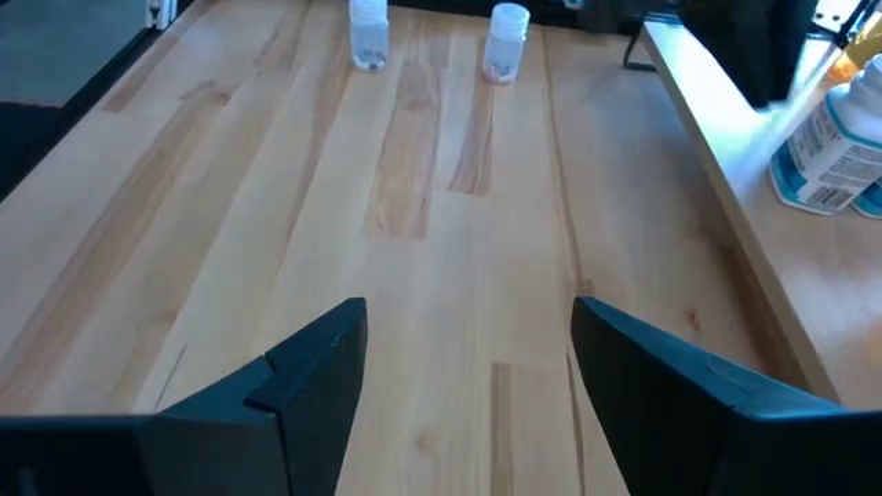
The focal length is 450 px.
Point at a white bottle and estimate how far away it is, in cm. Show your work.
Location: (498, 50)
Edges: (486, 39), (523, 46)
Apparent size = sqrt((523 - 486)^2 + (46 - 39)^2) = 38 px
Physical size: about 3.3 cm
Distance = focal length * physical size / apparent size = 450 * 3.3 / 38 = 39.1 cm
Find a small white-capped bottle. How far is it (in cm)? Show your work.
Location: (368, 21)
Edges: (350, 35), (387, 35)
Apparent size = 387 - 350 = 37 px
Physical size: about 3.3 cm
Distance = focal length * physical size / apparent size = 450 * 3.3 / 37 = 40.1 cm
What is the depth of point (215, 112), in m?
0.360
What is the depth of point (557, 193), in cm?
33.6
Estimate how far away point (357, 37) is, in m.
0.396
